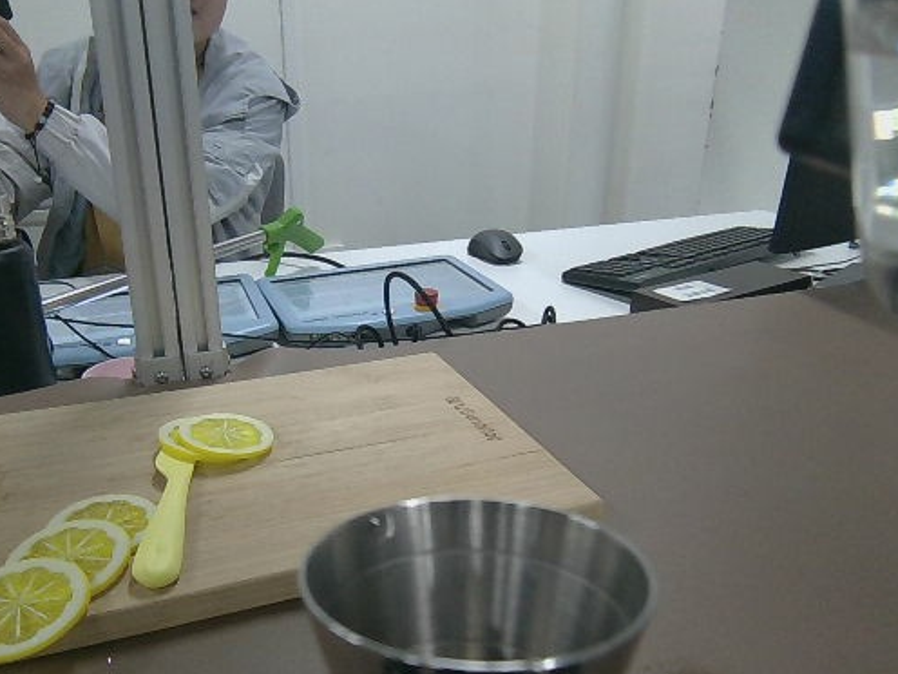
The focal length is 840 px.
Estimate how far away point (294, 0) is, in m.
2.381
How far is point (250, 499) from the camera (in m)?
0.463
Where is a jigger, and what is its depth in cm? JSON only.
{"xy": [478, 624], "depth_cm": 13.7}
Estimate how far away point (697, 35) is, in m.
2.187
